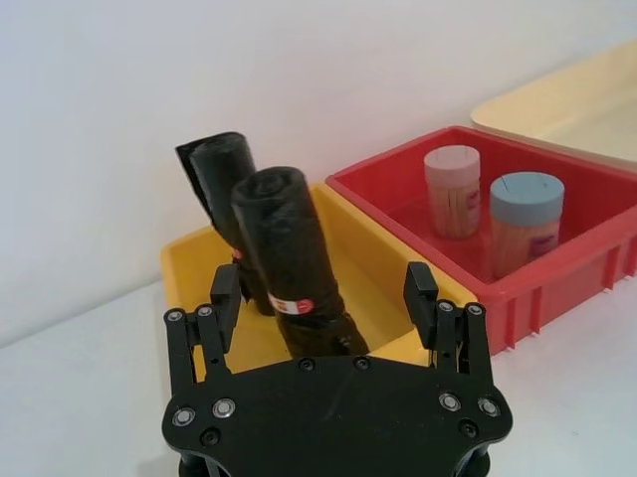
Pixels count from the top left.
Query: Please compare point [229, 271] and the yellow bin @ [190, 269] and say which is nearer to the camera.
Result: Closer: point [229, 271]
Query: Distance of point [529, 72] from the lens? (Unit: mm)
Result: I'd estimate 605mm.
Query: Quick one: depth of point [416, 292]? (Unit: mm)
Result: Close to 167mm.
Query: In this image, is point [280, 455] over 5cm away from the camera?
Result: yes
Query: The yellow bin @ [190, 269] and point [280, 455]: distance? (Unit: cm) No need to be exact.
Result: Just about 32cm.
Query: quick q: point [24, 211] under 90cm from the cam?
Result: yes
